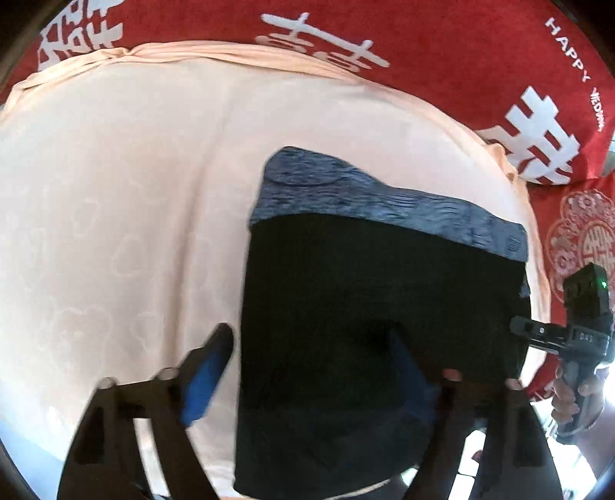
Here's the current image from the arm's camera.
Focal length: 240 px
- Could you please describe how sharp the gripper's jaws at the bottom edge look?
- Blurry and out of focus
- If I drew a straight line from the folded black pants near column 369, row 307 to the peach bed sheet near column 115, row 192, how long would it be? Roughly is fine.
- ~20 cm
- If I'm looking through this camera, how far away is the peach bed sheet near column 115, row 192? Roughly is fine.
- Depth: 14 cm.
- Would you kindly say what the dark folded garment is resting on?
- The dark folded garment is resting on a pale, peach-toned cloth.
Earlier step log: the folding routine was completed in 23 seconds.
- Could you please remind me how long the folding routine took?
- The folding routine took 23 seconds.
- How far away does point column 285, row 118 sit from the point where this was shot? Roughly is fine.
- About 20 cm.
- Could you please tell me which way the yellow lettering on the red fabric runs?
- The lettering on the red fabric is actually white, and it runs diagonally down the upper right.
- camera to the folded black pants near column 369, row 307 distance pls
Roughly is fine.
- Somewhere near 11 cm.
